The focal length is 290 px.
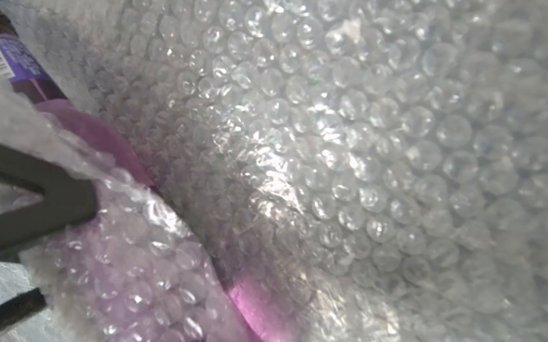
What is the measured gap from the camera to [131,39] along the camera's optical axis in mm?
141

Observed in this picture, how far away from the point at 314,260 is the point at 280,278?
1.9 cm

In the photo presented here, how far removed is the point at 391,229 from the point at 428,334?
4.0cm

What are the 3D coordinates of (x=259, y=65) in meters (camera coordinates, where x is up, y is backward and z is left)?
(0.039, -0.121, 0.006)

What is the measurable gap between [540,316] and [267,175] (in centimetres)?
10.3

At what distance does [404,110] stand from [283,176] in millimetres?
49

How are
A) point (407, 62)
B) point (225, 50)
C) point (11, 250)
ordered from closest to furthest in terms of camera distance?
point (11, 250) < point (407, 62) < point (225, 50)

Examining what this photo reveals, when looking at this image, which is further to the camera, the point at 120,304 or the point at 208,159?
the point at 208,159

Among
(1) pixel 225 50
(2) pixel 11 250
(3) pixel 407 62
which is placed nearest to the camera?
(2) pixel 11 250

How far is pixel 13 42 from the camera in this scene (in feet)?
0.42

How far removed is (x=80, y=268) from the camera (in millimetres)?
101

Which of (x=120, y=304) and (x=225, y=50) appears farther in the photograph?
(x=225, y=50)

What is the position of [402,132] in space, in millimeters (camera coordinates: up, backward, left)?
(12, -107, -44)

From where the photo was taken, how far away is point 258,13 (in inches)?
4.67

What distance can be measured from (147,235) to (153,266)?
0.01 metres

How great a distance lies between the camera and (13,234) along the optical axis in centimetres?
8.3

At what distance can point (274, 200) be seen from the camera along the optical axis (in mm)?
126

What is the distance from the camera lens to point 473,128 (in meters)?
0.10

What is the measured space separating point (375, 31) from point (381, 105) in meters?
0.02

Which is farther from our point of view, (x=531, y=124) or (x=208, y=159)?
(x=208, y=159)

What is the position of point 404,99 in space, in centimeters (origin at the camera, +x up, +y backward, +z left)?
(2.2, -10.6, -4.4)

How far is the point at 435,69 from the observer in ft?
0.33

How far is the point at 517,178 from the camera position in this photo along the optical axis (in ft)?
0.32
